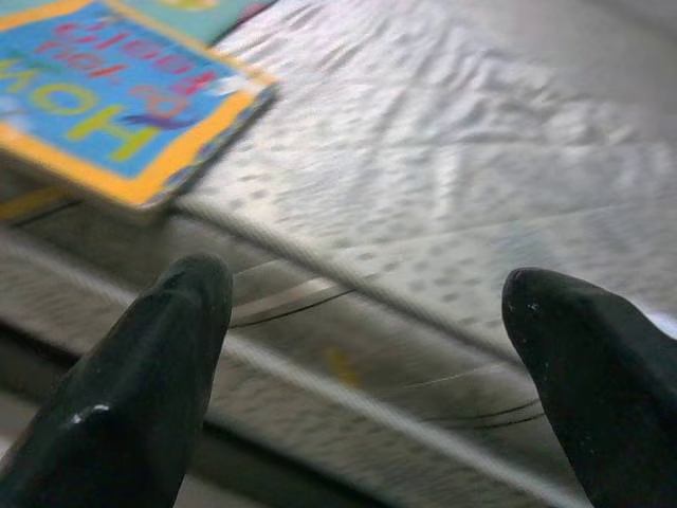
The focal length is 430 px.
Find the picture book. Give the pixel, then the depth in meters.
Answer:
(117,95), 0.263 meters

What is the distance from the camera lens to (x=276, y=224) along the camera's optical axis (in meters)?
0.25

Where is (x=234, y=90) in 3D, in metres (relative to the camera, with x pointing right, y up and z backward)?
(-0.081, 0.122, -0.310)

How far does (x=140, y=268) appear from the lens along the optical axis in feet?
0.81

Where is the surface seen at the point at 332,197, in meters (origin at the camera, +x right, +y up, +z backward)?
(-0.008, 0.040, -0.283)

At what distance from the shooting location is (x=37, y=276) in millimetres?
267

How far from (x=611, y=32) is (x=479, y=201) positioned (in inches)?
36.11

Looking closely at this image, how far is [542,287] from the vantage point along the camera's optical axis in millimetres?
87

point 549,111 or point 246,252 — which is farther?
point 549,111

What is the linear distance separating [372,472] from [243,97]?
289mm

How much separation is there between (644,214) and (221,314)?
0.46m

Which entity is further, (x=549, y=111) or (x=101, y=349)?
(x=549, y=111)

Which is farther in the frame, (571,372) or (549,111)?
(549,111)

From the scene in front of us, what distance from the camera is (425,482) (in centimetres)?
29.5

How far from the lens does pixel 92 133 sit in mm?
237

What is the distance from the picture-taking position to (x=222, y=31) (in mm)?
376

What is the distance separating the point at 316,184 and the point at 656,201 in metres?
0.38

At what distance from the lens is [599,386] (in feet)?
0.22
